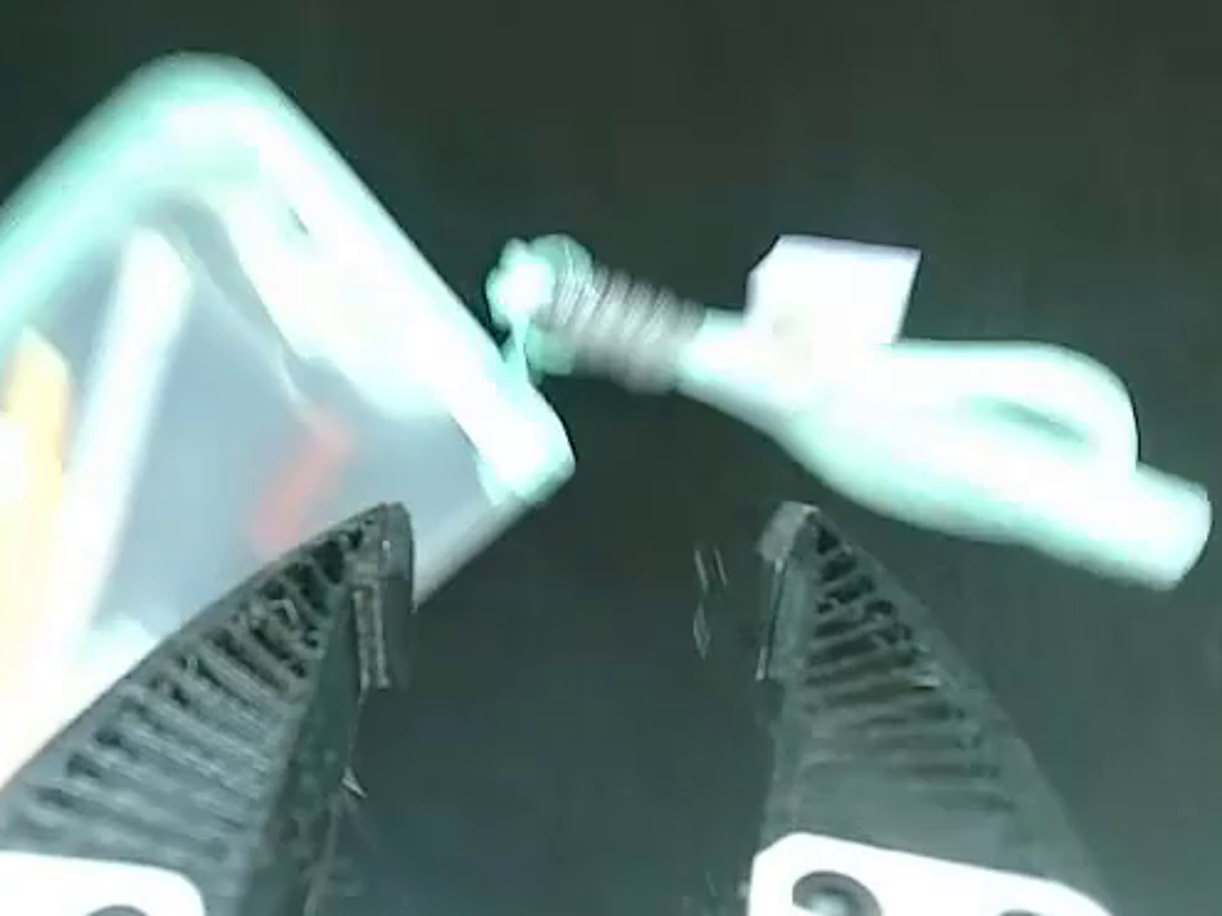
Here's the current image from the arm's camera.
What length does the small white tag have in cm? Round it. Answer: 4 centimeters
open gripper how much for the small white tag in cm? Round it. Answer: 2 centimeters
